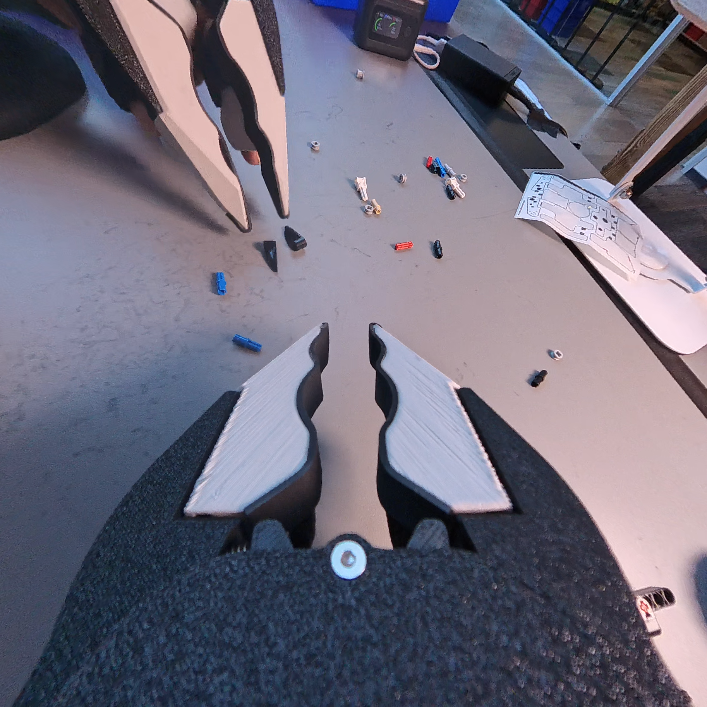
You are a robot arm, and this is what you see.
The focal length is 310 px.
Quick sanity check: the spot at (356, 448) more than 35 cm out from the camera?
No.
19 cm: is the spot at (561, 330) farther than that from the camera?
Yes.
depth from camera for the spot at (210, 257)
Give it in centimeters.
Approx. 19.9 cm.
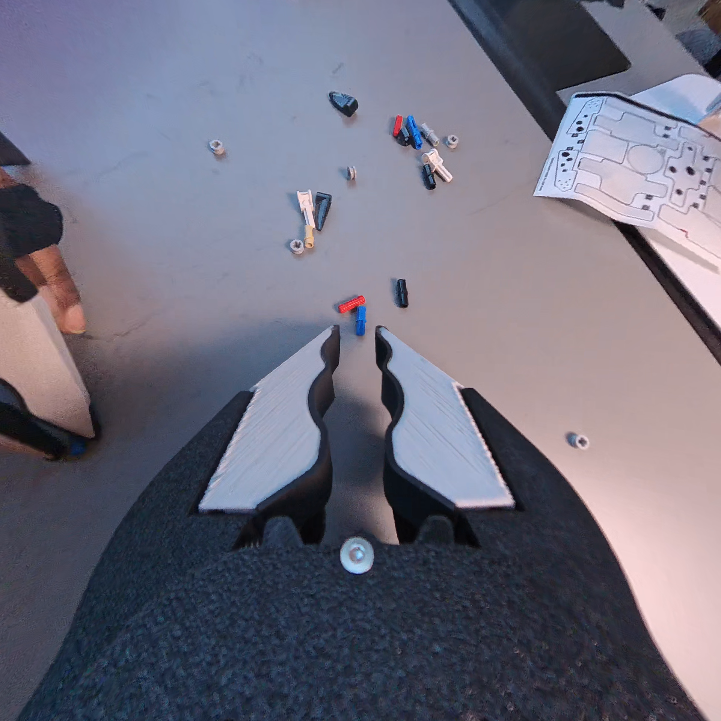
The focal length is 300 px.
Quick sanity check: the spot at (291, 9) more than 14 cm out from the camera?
Yes.
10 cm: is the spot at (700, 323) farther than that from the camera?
Yes.
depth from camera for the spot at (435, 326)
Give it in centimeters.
Approx. 17.1 cm.
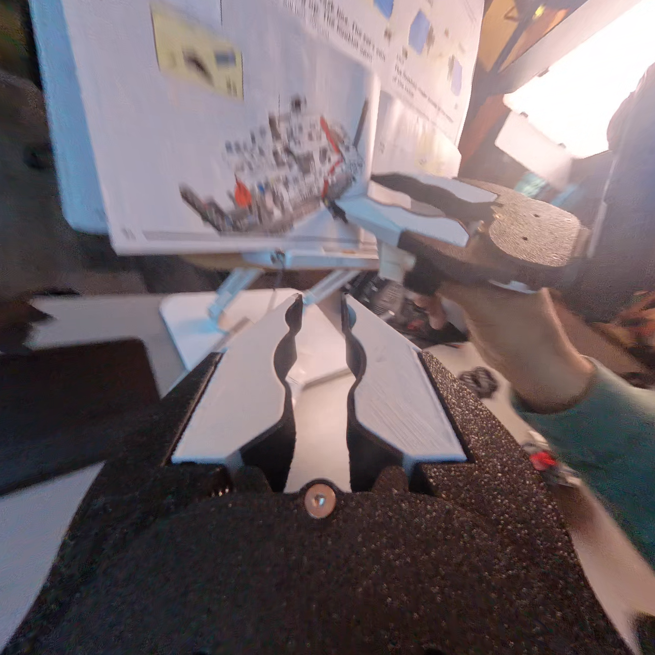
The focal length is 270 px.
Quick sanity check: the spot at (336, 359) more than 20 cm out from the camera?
Yes.
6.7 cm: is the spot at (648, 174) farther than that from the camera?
Yes.
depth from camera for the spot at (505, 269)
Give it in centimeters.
Approx. 15.8 cm.
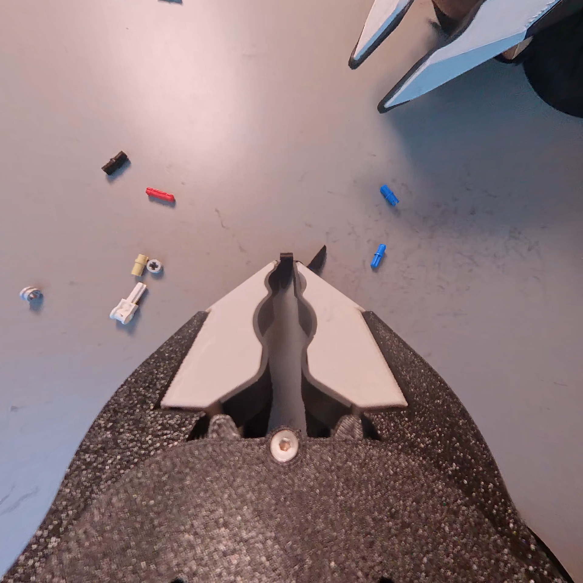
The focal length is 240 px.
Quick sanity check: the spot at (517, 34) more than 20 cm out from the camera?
No.
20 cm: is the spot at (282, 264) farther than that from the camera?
No.
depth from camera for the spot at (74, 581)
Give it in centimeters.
Approx. 3.6 cm.
